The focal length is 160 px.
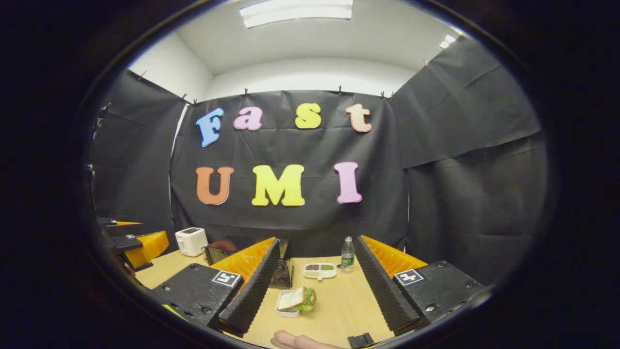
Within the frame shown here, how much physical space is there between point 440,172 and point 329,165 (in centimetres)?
73.6

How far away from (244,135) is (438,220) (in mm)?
1465

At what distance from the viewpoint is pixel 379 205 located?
3.355ft

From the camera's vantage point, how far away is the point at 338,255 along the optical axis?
948 mm

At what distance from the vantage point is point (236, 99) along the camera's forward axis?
104.9 centimetres

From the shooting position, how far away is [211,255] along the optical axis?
494 millimetres

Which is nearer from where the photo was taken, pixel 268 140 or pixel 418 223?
pixel 418 223

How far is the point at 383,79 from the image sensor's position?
4.584ft

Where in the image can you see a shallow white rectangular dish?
(288, 314)

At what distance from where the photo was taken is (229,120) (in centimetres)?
103.6

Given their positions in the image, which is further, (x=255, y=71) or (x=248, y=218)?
(x=255, y=71)

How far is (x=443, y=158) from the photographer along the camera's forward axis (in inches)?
24.94

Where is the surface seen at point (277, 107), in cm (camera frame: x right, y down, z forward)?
(-27.3, -62.7, 109.1)

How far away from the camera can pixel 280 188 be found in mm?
1040

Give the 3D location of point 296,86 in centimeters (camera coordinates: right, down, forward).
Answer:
(-14.3, -94.4, 117.6)

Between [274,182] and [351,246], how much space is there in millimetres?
680

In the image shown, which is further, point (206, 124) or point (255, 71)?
point (255, 71)

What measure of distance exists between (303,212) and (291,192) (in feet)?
0.574
